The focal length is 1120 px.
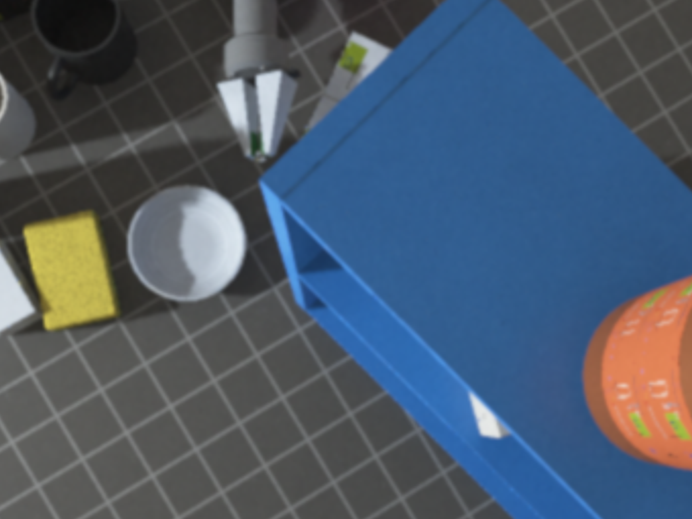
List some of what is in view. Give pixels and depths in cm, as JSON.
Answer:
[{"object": "sponge", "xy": [72, 271], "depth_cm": 116.1}]

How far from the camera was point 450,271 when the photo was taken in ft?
1.845

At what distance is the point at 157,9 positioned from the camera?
1.234 meters

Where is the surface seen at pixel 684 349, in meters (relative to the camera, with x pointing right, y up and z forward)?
(0.122, -0.032, 0.397)

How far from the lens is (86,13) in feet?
4.030

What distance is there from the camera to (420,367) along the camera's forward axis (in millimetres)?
864

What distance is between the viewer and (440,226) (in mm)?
565

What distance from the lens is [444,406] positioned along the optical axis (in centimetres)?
86.0

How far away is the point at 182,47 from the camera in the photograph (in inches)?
48.39

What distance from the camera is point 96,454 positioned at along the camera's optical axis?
3.840ft
